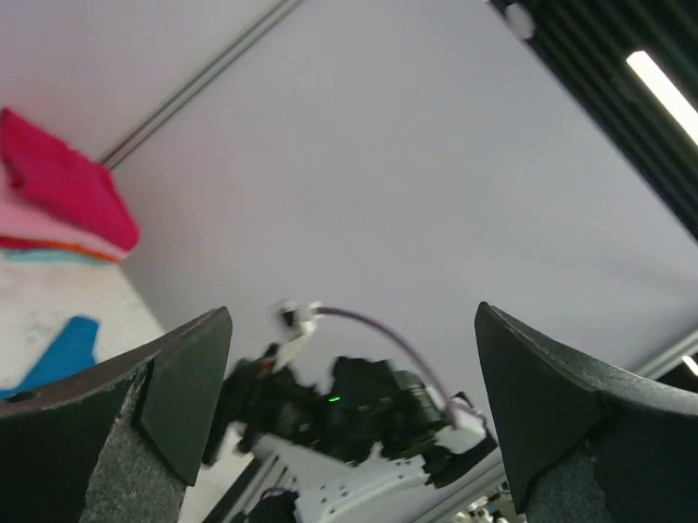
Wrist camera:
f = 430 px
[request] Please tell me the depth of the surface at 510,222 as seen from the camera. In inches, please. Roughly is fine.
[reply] 32in.
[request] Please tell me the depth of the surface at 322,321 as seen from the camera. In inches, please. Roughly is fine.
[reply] 35in.
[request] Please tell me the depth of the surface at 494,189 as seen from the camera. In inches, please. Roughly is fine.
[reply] 32in.
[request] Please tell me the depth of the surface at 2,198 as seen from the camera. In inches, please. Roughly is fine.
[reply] 24in.
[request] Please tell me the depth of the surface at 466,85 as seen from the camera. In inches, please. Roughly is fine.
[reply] 32in.
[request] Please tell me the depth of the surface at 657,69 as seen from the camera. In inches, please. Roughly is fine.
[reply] 66in.
